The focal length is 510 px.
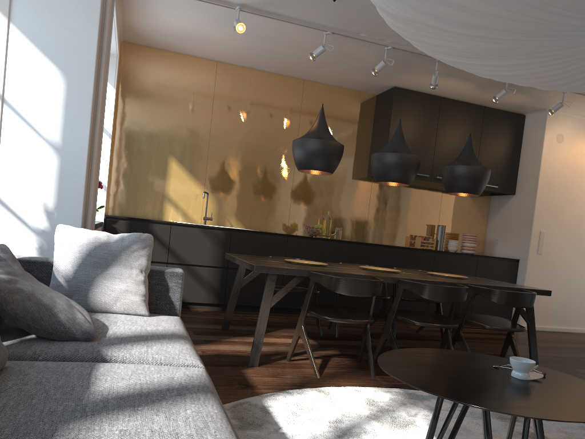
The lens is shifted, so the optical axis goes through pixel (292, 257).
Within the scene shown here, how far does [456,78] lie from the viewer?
5.53 m

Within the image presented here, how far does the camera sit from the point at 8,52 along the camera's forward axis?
8.99ft

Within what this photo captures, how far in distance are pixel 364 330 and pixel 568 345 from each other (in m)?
3.22

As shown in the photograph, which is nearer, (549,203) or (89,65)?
(89,65)

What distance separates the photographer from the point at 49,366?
1.55m

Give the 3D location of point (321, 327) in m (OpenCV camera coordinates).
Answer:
(0.29, 0.70, 5.06)

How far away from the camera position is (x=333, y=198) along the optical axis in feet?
21.1

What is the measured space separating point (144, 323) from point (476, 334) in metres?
4.39

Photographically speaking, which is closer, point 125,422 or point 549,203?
point 125,422

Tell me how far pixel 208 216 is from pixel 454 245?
327 centimetres

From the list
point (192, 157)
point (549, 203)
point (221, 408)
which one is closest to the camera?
point (221, 408)

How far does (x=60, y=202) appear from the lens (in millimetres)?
2879

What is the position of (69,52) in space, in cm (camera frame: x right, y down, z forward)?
(-125, -115, 283)

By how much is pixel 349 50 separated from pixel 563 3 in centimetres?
432

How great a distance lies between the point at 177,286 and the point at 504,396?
1.73 metres

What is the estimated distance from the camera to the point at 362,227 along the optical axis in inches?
259

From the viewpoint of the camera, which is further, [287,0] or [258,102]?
[258,102]

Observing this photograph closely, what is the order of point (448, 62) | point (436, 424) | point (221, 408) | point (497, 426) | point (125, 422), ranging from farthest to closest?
point (497, 426) → point (436, 424) → point (448, 62) → point (221, 408) → point (125, 422)

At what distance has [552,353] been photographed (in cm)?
504

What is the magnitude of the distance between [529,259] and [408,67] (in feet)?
9.55

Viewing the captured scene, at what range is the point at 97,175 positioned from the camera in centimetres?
375

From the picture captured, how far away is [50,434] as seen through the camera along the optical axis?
1077mm

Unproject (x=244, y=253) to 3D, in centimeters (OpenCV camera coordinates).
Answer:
(-51, -4, 542)
